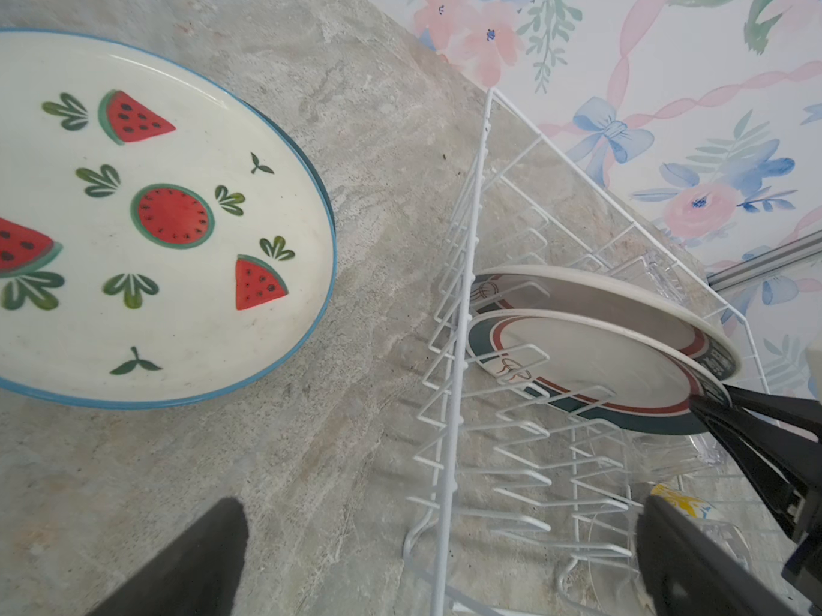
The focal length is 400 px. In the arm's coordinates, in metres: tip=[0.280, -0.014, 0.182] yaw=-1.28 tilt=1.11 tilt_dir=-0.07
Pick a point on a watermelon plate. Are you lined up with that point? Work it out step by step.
Watermelon plate: pixel (93, 216)
Spot straight below the gripper: (249, 532)
Gap right in the image ~ -0.111 m
Gap up in the image ~ 0.130 m
Image right, in the arm's axes = (cos(yaw), sin(yaw)) = (cos(-1.28), sin(-1.28)) = (0.287, -0.958)
Image up, in the arm's axes = (-sin(yaw), cos(yaw)) = (0.958, 0.287)
Move = gap right * image right + gap up * image up = -0.111 * (0.287, -0.958) + 0.130 * (0.958, 0.287) = (0.093, 0.144) m
Target = tip + move = (0.280, -0.014) + (0.093, 0.144) = (0.373, 0.130) m
Length of the move = sqrt(0.093**2 + 0.144**2) = 0.171 m
Lined up (within 0.02 m)? 0.171 >= 0.02, so no
